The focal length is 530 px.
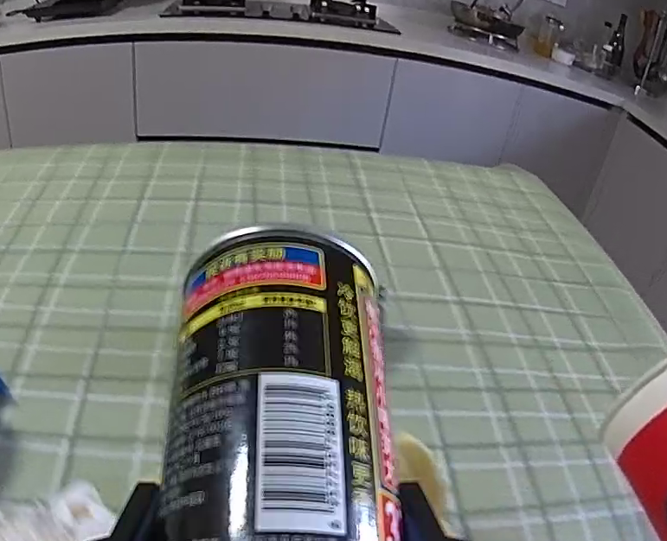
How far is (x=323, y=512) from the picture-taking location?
3.13 inches

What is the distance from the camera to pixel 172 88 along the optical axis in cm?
134.2

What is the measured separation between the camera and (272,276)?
0.111 meters

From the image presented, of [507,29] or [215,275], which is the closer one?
[215,275]

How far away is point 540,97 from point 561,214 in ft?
3.809

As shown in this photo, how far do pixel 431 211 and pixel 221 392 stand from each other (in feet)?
1.208

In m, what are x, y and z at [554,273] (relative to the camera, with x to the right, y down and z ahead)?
(0.175, -0.003, 0.396)

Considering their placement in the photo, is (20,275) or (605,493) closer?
(605,493)

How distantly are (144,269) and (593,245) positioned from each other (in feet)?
1.262

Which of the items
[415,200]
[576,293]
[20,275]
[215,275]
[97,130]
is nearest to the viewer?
[215,275]

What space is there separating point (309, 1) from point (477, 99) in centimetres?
64.6

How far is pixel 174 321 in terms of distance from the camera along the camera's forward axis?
279 mm

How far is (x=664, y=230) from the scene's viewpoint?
134.6 centimetres

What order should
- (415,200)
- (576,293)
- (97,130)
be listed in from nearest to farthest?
(576,293) < (415,200) < (97,130)

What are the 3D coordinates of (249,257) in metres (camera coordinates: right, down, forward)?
(-0.018, -0.003, 0.116)

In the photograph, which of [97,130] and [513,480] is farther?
[97,130]

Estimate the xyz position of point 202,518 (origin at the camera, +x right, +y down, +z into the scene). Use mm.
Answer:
(-21, 41, 79)

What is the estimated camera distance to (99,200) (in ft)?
1.223

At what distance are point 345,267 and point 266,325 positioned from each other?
2.6 cm

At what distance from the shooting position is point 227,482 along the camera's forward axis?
82mm

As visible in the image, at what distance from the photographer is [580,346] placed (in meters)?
0.330

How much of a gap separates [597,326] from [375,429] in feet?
1.030

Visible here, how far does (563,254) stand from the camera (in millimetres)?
426
